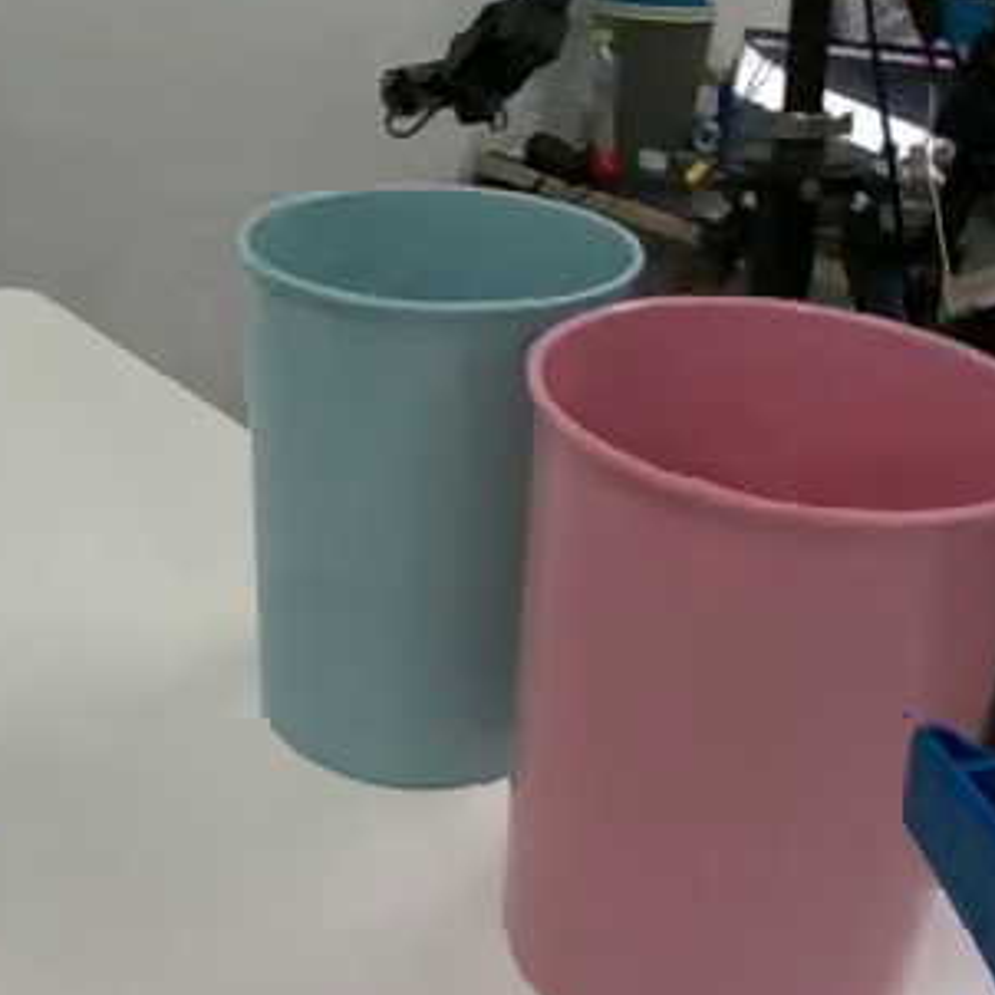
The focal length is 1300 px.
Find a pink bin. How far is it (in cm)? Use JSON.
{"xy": [772, 686], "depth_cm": 35.1}
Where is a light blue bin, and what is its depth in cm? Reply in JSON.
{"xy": [420, 518], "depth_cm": 49.4}
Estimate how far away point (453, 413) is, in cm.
47.3
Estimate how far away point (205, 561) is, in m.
0.711
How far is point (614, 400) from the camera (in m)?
0.468
